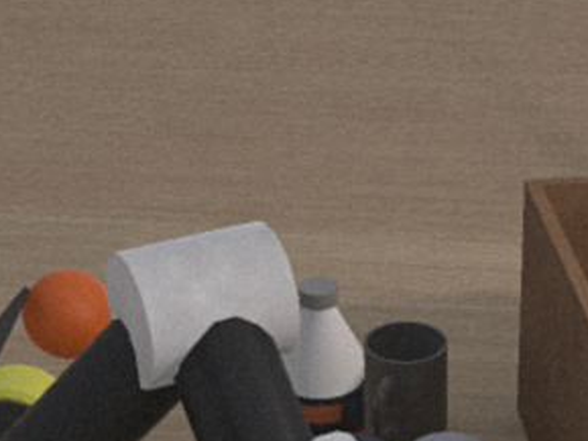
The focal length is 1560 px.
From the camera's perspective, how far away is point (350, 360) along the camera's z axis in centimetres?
117.1

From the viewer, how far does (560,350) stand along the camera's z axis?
1.15 metres

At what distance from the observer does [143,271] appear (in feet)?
3.05

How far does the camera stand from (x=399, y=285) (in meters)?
1.58

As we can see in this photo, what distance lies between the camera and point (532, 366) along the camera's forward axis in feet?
4.18
